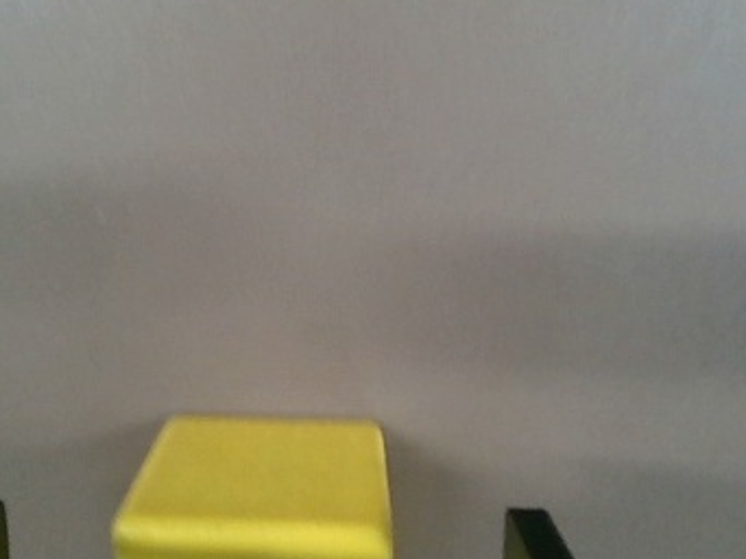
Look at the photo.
- sideways and up-down gripper shift to the yellow block at [254, 525]: Left by 0.001 m / up by 0.006 m.
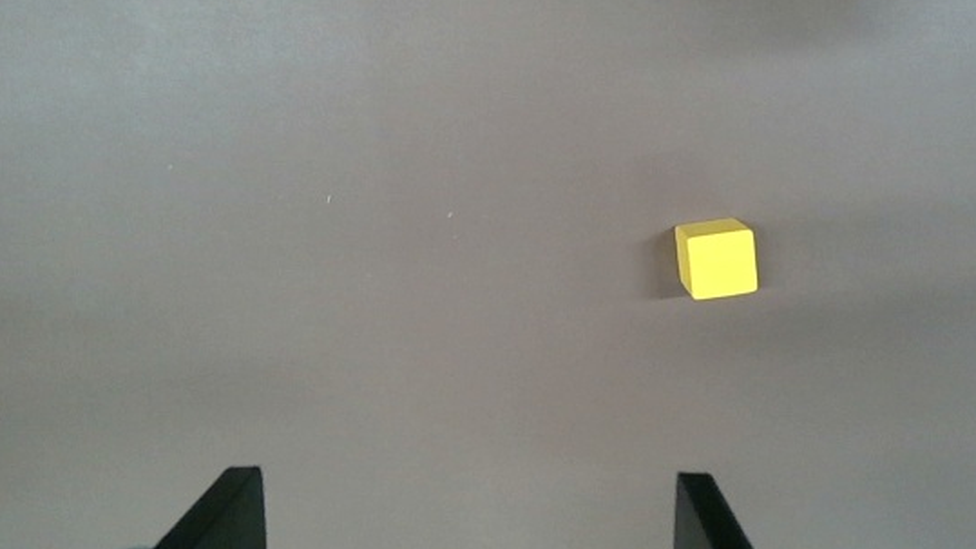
- sideways and up-down gripper shift to the yellow block at [717, 249]: Right by 0.161 m / up by 0.007 m.
